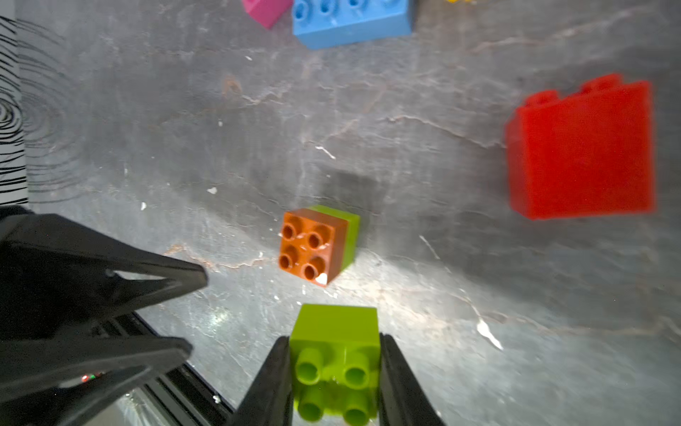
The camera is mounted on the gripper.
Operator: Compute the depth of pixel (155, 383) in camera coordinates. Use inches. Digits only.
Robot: 11.6
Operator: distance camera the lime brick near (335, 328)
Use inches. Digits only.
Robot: 3.4
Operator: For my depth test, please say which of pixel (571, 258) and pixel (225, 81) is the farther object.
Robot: pixel (225, 81)
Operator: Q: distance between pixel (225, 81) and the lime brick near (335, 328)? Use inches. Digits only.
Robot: 7.5
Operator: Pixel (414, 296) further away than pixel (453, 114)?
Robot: Yep.
